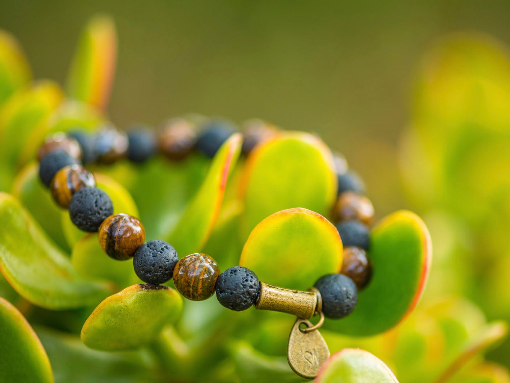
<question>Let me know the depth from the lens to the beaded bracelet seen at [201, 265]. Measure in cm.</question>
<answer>Roughly 15 cm.</answer>
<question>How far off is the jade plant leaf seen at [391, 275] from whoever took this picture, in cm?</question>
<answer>Roughly 15 cm.</answer>
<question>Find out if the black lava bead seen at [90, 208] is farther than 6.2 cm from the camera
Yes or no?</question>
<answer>Yes.</answer>
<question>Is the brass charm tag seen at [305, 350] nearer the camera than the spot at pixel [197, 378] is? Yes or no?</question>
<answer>Yes.</answer>
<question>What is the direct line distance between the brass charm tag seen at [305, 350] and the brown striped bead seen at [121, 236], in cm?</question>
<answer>Roughly 4 cm.</answer>
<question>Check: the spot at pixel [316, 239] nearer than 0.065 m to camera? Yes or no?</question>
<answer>No.</answer>
